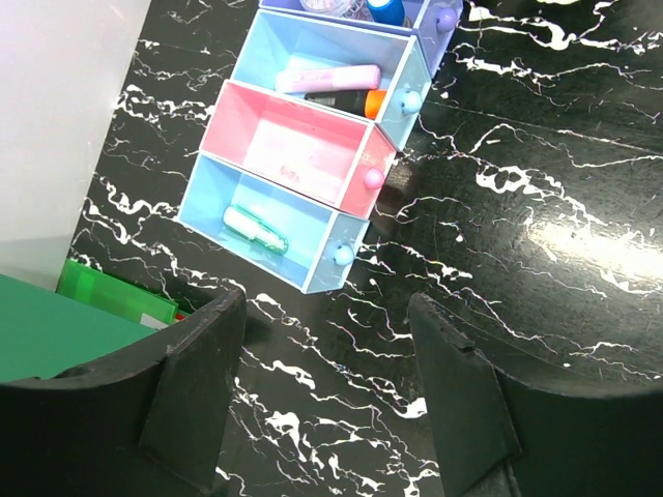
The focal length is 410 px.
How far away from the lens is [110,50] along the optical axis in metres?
0.533

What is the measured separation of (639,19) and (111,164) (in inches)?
23.85

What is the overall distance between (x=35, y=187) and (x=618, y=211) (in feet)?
2.097

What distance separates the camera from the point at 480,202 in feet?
1.175

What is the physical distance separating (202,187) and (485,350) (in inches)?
14.78

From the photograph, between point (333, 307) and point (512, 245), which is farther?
point (333, 307)

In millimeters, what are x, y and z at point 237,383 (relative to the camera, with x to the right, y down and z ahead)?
(-105, 145, 444)

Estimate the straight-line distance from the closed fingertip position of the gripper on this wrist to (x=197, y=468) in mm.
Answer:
68

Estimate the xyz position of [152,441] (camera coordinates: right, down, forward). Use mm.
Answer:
(-34, 35, 75)

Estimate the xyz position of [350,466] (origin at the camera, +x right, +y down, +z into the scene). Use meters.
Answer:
(0.017, 0.206, 0.385)

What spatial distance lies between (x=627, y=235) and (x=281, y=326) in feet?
1.052

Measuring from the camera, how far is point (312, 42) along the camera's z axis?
40.4 cm

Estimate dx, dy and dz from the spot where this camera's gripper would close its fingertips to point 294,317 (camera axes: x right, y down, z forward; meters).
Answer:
(-0.038, 0.049, 0.273)

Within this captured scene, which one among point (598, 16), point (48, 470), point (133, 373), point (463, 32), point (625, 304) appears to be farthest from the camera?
point (463, 32)

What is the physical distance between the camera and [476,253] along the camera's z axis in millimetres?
356

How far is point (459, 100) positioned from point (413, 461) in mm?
332

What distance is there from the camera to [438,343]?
4.61 inches

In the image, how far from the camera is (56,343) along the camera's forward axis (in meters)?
0.405

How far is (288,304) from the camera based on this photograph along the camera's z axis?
427mm

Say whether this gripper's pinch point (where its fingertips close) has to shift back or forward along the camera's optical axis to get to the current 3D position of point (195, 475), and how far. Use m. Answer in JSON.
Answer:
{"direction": "back", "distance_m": 0.051}

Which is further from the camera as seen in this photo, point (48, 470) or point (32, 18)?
point (32, 18)

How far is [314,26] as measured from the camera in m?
0.367

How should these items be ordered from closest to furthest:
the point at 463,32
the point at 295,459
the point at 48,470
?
the point at 48,470, the point at 463,32, the point at 295,459

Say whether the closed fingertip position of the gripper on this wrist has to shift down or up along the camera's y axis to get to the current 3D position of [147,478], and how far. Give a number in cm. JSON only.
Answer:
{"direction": "down", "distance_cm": 2.3}

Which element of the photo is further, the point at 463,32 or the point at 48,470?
the point at 463,32

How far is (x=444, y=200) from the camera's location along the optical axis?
1.216 feet

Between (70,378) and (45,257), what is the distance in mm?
599
